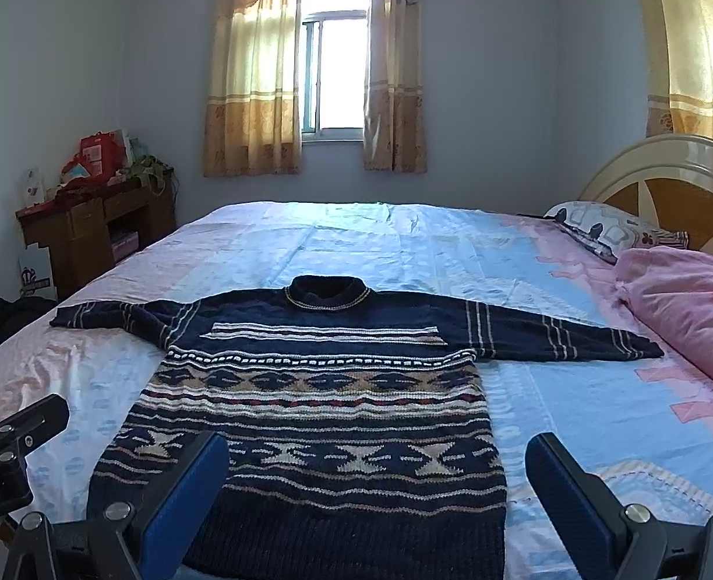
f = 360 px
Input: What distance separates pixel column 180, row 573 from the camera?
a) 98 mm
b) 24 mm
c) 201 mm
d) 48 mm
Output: c
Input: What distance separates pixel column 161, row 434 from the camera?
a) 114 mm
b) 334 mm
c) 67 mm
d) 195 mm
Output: b
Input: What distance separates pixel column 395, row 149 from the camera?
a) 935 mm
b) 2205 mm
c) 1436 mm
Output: b
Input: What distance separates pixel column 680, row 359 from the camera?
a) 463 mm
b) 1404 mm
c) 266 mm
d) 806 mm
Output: a
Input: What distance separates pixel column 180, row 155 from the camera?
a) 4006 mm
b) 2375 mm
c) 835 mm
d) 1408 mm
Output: b
